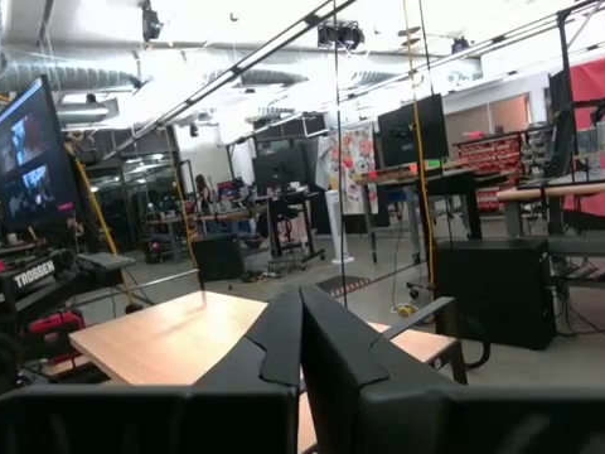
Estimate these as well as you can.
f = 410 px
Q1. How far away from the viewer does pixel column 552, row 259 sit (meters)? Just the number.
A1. 2.46

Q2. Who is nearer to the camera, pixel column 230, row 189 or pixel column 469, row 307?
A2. pixel column 469, row 307

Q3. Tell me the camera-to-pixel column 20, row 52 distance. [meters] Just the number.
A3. 3.96

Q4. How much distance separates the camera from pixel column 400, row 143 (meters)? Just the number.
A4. 3.01

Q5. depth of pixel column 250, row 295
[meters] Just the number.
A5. 4.00

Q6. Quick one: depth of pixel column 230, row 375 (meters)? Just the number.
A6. 0.06

